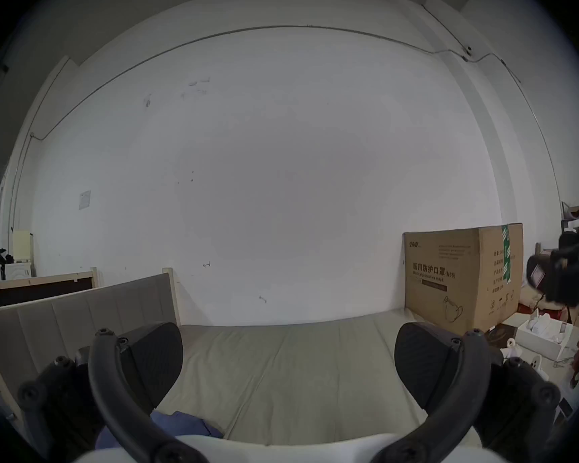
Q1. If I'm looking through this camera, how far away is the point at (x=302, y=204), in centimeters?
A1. 111.6

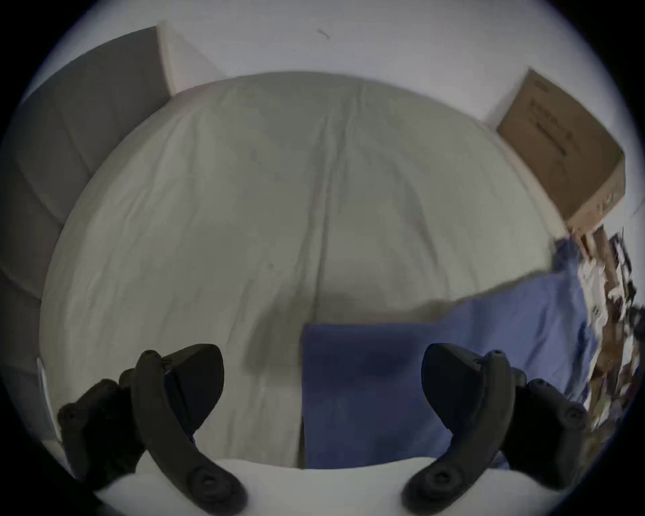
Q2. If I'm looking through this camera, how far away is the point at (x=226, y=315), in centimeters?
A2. 10.9

